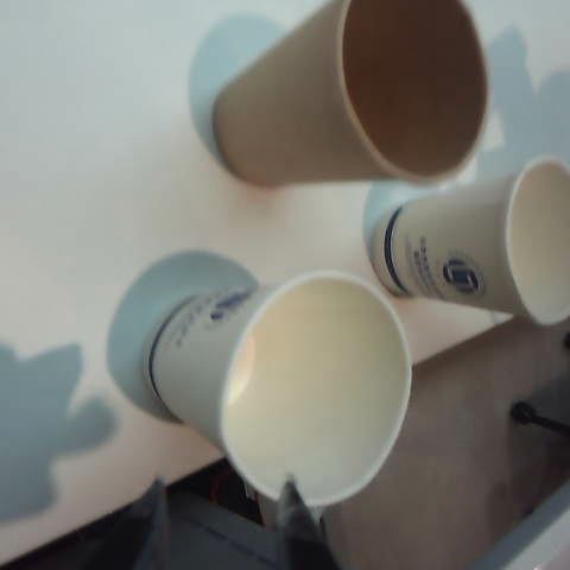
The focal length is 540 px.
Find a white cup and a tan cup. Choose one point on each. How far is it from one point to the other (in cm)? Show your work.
White cup: at (291, 373), depth ≈ 22.3 cm
Tan cup: at (373, 92), depth ≈ 21.8 cm
Offset across the image ≈ 11.9 cm
Depth offset = 22.3 - 21.8 = 0.5 cm
Distance = sqrt(offset across the image^2 + depth offset^2) = sqrt(11.9^2 + 0.5^2) = 11.9 cm
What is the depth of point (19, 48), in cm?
19.1
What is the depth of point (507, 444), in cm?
164.6
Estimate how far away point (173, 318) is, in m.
0.207
